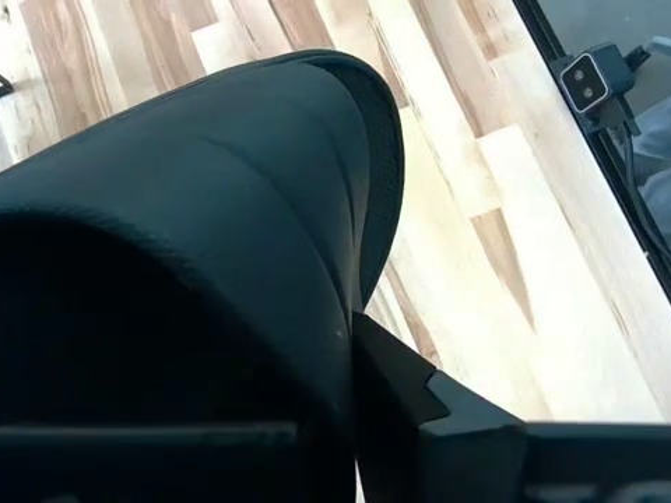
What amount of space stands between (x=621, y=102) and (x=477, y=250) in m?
0.17

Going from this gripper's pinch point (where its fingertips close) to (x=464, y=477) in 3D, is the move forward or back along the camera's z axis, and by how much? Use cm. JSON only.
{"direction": "back", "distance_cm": 6.5}

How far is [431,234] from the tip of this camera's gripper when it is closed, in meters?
0.35

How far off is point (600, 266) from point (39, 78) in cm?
60.0

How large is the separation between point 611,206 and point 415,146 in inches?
7.65

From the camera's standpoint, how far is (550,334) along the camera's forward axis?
17.13 inches

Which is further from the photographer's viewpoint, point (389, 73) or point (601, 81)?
point (389, 73)

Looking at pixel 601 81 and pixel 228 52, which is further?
pixel 228 52

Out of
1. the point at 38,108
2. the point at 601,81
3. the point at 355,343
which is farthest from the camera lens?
the point at 38,108

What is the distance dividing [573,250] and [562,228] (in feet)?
0.08

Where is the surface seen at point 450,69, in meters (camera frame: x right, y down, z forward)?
(0.115, -0.184, 0.468)

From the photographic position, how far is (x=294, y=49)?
18.40 inches

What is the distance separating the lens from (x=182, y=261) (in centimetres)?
5.8

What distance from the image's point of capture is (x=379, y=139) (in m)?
0.17

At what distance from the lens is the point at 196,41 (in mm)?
467

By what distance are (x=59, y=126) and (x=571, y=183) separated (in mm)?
521

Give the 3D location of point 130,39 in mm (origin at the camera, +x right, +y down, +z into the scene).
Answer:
(-219, -227, 467)

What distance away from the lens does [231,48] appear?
1.532 ft

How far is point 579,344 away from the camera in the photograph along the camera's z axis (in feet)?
1.43

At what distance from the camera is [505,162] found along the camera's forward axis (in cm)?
45.6

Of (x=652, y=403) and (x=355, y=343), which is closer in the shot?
(x=355, y=343)

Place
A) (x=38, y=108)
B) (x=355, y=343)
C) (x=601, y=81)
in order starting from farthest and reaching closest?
(x=38, y=108)
(x=601, y=81)
(x=355, y=343)

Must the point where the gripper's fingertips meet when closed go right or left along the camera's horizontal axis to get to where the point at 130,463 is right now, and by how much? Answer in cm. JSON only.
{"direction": "left", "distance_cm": 1.7}

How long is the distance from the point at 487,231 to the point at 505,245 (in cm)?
2.1

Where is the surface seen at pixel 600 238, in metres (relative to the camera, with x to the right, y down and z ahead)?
(0.250, -0.013, 0.448)

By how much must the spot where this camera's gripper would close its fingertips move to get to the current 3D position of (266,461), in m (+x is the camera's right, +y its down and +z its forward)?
(-0.007, -0.004, -0.076)

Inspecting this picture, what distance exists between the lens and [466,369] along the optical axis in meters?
0.43
